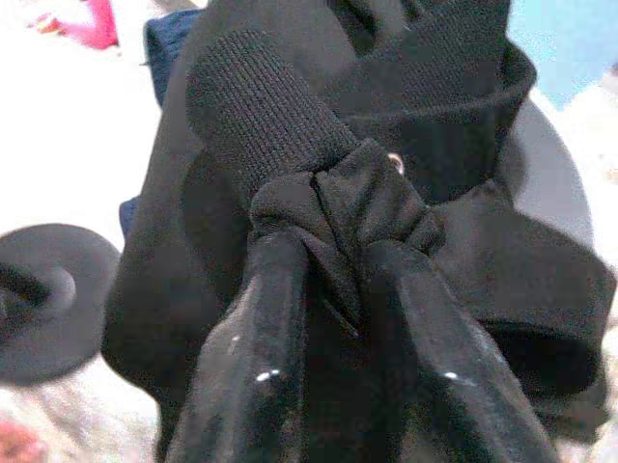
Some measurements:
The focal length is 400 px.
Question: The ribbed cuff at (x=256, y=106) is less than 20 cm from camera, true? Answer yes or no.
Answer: yes

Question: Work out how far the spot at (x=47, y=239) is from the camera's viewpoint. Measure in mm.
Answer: 729

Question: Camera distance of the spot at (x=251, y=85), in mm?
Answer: 109

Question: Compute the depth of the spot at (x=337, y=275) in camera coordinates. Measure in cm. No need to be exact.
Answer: 9

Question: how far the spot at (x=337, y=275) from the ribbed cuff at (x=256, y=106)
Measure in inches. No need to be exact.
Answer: 2

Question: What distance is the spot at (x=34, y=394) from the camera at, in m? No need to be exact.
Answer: 0.63

